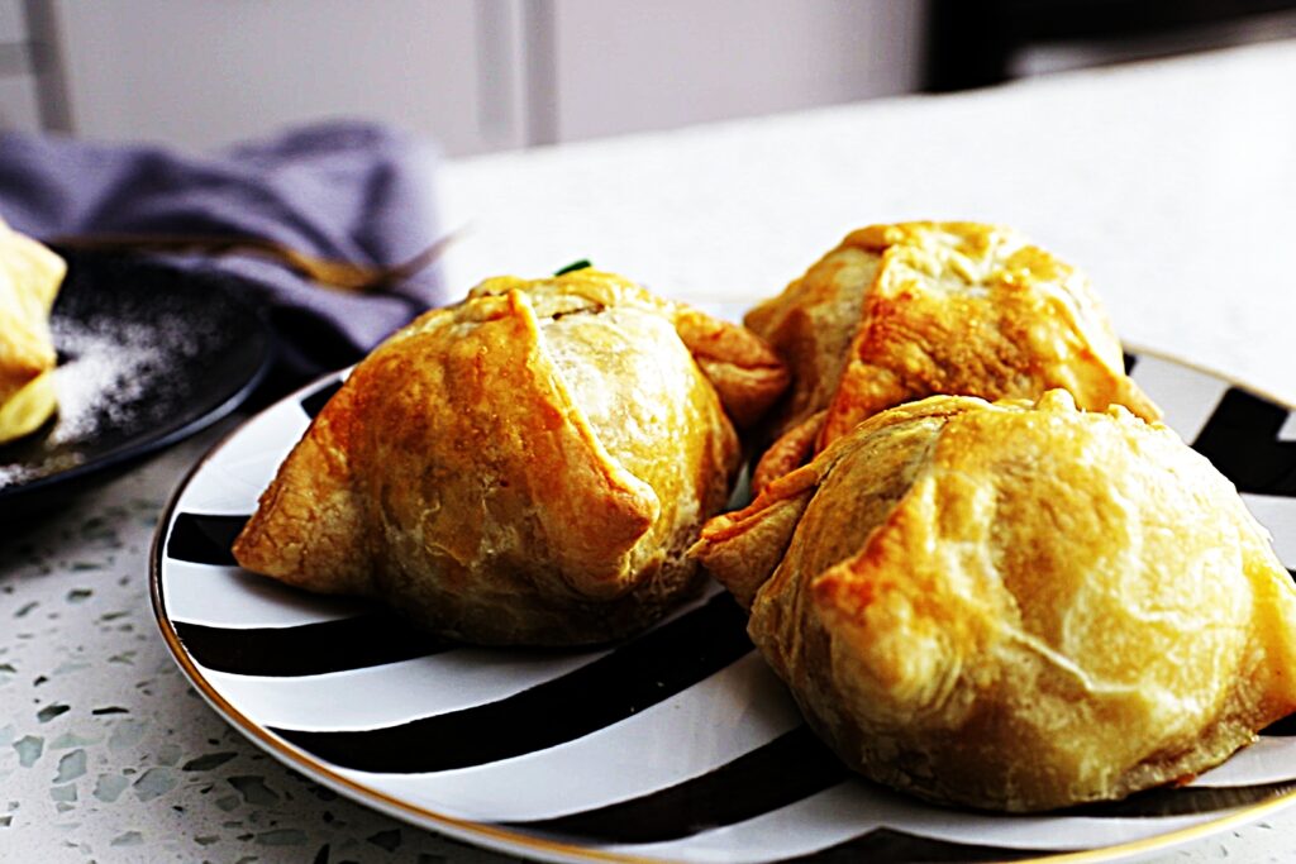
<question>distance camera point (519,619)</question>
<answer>40.2 cm.</answer>
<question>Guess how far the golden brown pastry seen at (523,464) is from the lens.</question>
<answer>39.1 cm.</answer>
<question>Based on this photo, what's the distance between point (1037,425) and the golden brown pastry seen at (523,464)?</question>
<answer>9.2 cm.</answer>
